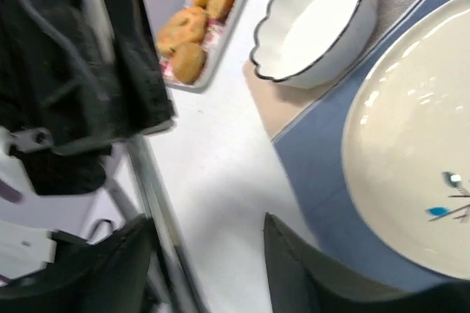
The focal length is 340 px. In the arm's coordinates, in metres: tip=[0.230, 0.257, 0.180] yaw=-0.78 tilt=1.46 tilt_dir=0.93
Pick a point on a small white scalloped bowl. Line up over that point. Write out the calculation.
Small white scalloped bowl: pixel (317, 27)
Where the gripper would land: (386, 280)
Offset right in the picture ~ -0.006 m
Offset up in the picture ~ 0.272 m
Picture right, in the arm's axes = (cos(yaw), sin(yaw)) = (cos(-0.78), sin(-0.78)) = (0.711, -0.703)
Picture up, in the arm's axes = (-sin(yaw), cos(yaw)) = (0.703, 0.711)
Move = offset right * picture right + offset up * picture up = -0.006 * (0.711, -0.703) + 0.272 * (0.703, 0.711) = (0.187, 0.198) m
Target = tip + move = (0.230, 0.257) + (0.187, 0.198) = (0.417, 0.455) m
Length of the move = sqrt(0.187**2 + 0.198**2) = 0.272 m
Lined up before the move (within 0.02 m)? 0.272 >= 0.02, so no
